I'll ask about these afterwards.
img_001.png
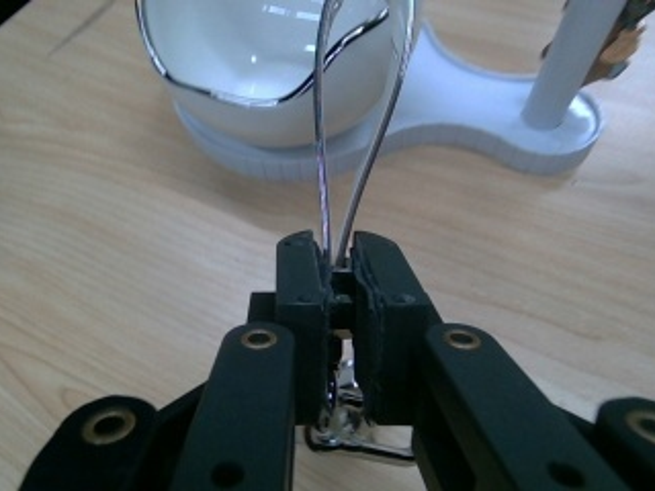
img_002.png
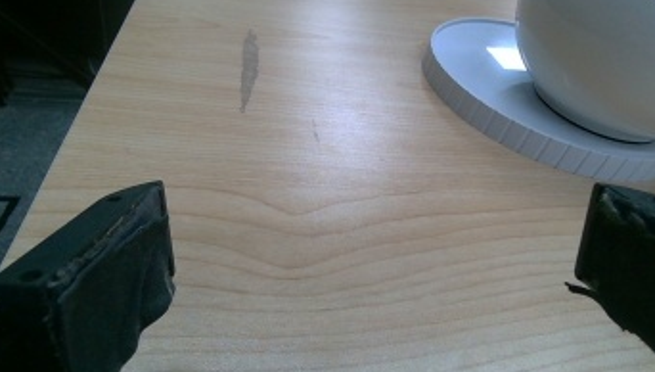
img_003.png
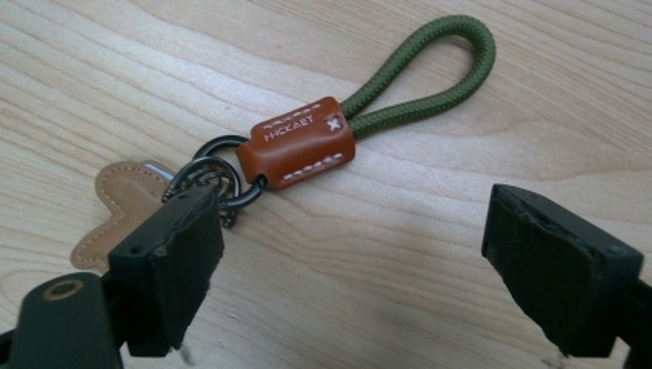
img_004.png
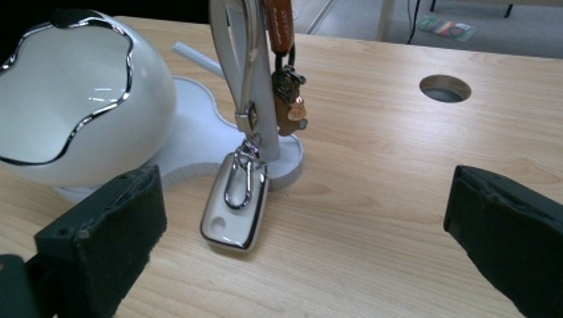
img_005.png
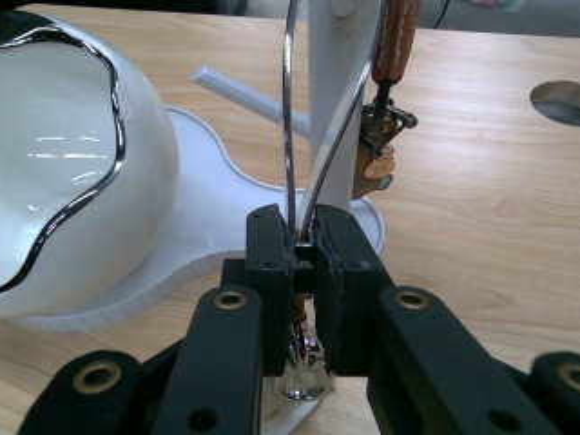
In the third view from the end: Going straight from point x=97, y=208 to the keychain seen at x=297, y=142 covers 3.1 inches.
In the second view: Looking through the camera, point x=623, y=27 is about 6.8 inches away.
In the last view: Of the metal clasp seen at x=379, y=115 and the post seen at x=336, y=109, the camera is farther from the metal clasp.
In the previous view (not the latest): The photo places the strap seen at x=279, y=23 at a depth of 6.1 inches.
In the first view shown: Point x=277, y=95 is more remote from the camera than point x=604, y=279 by 2.1 inches.
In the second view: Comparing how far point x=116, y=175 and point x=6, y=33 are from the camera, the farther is point x=6, y=33.
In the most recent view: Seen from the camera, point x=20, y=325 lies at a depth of 7.8 inches.
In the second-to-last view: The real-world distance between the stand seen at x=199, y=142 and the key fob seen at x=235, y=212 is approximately 3.5 inches.
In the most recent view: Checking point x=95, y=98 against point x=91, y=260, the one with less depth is point x=91, y=260.
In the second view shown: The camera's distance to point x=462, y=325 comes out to 5.5 inches.
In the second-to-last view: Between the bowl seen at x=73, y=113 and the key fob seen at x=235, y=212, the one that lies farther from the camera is the bowl.
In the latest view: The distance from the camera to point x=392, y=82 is 5.1 inches.
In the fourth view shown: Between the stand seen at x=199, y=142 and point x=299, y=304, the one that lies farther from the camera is the stand seen at x=199, y=142.
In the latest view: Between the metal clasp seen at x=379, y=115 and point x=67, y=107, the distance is 6.2 inches.
